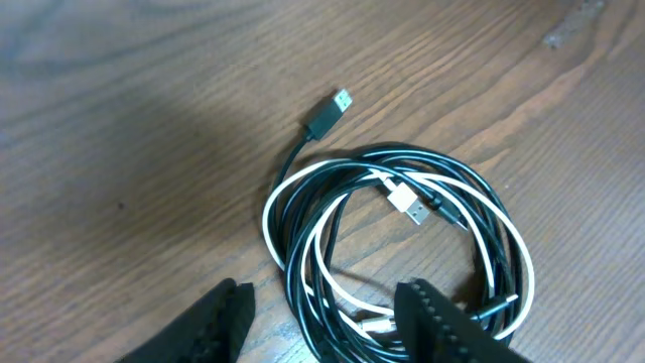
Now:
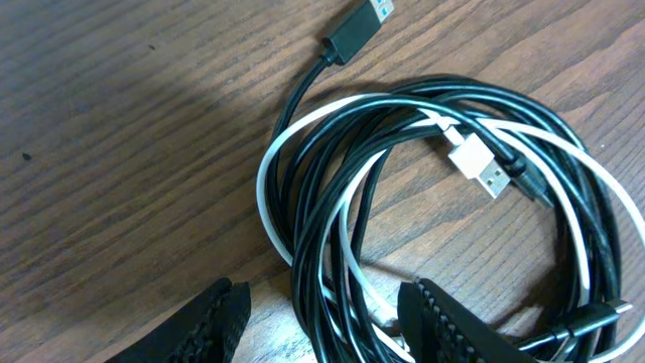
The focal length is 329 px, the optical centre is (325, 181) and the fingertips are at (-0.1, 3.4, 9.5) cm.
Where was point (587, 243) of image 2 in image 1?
[492, 255]
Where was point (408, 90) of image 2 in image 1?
[361, 155]
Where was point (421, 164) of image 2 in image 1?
[374, 204]
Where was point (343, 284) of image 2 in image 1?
[318, 283]
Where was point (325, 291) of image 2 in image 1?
[307, 289]
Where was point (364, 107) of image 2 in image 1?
[330, 168]
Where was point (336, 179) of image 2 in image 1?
[312, 214]
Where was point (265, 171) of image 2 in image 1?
[268, 211]
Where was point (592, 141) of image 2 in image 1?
[498, 183]
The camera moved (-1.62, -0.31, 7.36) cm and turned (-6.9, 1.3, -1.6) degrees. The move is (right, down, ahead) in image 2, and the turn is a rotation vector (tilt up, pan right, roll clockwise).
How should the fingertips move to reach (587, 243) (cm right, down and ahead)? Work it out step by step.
Same point in image 1: (492, 255)
Lens distortion: small
With the camera's turn undone = (492, 255) rotated by (6.9, -1.3, 1.6) degrees = (478, 218)
Parallax in x = 478 - 587 = -109 px
Pixels from centre = 478 - 325 = 153 px
Depth = (focal length × move right - pixels from centre × move ahead) / parallax = (329 × (-1.62) - 153 × 7.36) / (-109) = (-532.98 - 1126.08) / (-109) = -1659.06 / (-109) = 15.2 cm
Right of the camera ≈ 12.3 cm
Down from the camera ≈ 2.9 cm
From the fingertips = (right, down, depth) - fingertips = (12.3, 2.9, 15.2) - (-0.1, 3.4, 9.5) = (12.4, -0.5, 5.7) cm
Would closing now pinch that exact spot? no
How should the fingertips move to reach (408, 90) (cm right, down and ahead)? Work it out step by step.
Same point in image 1: (361, 155)
Lens distortion: small
With the camera's turn undone = (361, 155) rotated by (6.9, -1.3, 1.6) degrees = (355, 116)
Parallax in x = 355 - 408 = -53 px
Pixels from centre = 355 - 325 = 30 px
Depth = (focal length × move right - pixels from centre × move ahead) / parallax = (329 × (-1.62) - 30 × 7.36) / (-53) = (-532.98 - 220.8) / (-53) = -753.78 / (-53) = 14.2 cm
Right of the camera = (x - centre x) × depth / focal length = (408 - 325) × 14.2 / 329 = 3.6 cm
Down from the camera = (y - centre y) × depth / focal length = (90 - 181) × 14.2 / 329 = -3.9 cm
From the fingertips = (right, down, depth) - fingertips = (3.6, -3.9, 14.2) - (-0.1, 3.4, 9.5) = (3.7, -7.3, 4.7) cm
Would closing now pinch that exact spot? no
